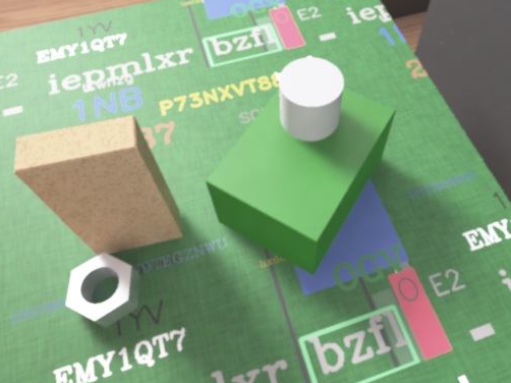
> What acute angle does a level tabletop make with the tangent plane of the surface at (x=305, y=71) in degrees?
0 degrees
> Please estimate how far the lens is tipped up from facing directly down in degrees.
28 degrees
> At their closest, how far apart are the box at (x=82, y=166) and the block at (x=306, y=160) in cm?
2.3 cm
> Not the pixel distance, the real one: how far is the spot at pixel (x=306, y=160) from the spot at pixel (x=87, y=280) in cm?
13.8 cm
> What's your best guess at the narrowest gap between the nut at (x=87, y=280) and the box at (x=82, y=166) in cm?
0.6 cm
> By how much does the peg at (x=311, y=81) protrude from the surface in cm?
3.1 cm
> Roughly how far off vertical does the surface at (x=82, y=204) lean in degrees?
0 degrees
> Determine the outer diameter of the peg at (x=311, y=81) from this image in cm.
3.4 cm
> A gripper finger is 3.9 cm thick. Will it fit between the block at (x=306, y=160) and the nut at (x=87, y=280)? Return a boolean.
True
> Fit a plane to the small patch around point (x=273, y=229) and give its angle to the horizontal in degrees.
90 degrees
